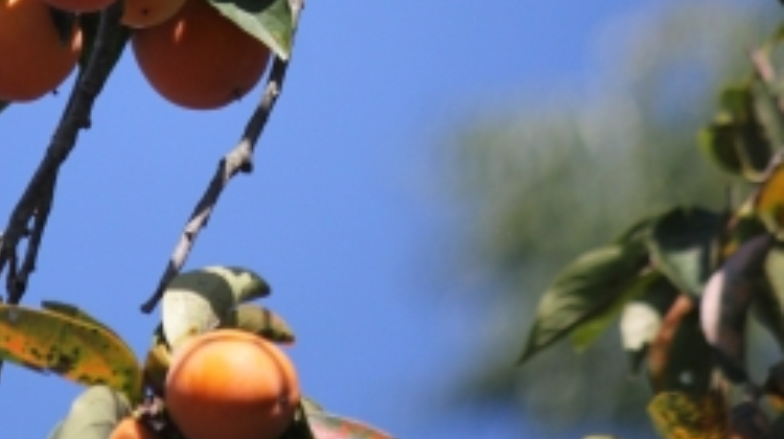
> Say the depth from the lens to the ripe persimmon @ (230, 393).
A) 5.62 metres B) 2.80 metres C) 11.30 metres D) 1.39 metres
D)
